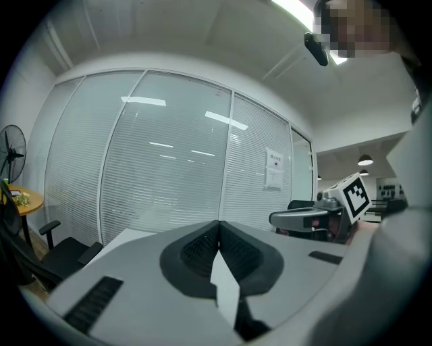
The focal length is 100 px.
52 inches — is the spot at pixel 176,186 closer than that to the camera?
yes

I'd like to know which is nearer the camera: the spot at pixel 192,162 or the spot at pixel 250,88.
spot at pixel 192,162

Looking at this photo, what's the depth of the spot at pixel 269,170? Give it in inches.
43.7

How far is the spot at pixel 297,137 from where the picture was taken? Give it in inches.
61.0

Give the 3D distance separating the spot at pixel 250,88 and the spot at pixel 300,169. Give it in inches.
61.1

